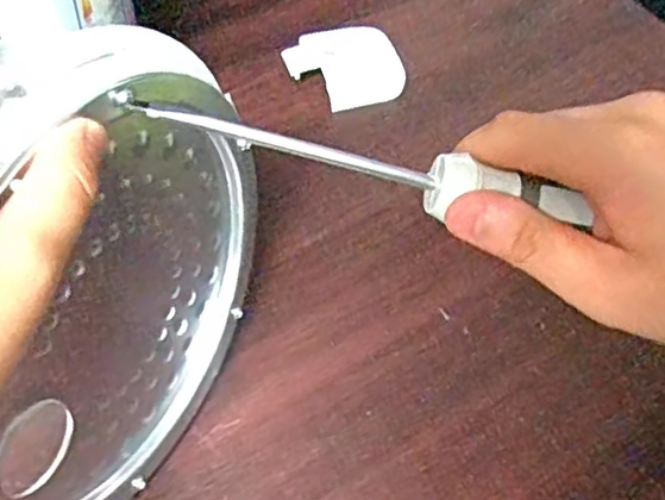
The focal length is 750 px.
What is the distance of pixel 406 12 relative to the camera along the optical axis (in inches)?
23.67

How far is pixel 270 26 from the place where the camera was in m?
0.581

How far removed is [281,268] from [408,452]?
0.419 ft

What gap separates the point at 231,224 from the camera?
34.6 centimetres

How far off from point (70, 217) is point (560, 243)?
0.142m

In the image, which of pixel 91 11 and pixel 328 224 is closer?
pixel 91 11

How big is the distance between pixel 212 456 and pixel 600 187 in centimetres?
23.2

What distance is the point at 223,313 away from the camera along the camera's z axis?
14.21 inches

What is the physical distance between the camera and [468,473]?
361mm

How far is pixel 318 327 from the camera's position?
1.358 ft

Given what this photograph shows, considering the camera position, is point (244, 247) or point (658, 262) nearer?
point (658, 262)

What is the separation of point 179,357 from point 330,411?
8.8 cm

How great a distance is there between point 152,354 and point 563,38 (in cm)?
41.7

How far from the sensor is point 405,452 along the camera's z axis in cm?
36.9

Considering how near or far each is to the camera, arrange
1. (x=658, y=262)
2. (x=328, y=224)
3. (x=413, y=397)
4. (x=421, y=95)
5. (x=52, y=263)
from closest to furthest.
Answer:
1. (x=52, y=263)
2. (x=658, y=262)
3. (x=413, y=397)
4. (x=328, y=224)
5. (x=421, y=95)

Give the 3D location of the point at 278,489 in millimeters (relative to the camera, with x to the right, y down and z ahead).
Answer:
(-26, 114, 357)

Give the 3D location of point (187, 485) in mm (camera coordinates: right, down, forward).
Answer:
(-69, 111, 354)

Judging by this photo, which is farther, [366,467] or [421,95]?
[421,95]

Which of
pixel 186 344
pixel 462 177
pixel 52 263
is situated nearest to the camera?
pixel 52 263

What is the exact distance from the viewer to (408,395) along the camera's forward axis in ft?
1.270

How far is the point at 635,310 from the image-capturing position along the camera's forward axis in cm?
22.3

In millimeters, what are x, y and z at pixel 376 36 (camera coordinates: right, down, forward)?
(32, -157, 553)

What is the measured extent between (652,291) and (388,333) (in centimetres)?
20.6
